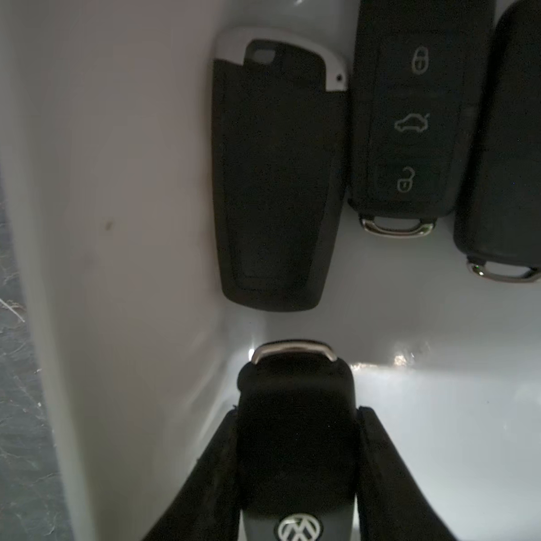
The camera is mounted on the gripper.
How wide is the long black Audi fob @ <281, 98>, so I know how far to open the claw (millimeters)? 38 mm wide.
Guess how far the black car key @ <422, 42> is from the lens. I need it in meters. The depth is 0.073 m.
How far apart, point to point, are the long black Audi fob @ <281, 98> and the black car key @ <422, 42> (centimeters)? About 3.6 cm apart.
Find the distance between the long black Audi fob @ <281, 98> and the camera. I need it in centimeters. 8.1 cm or so.
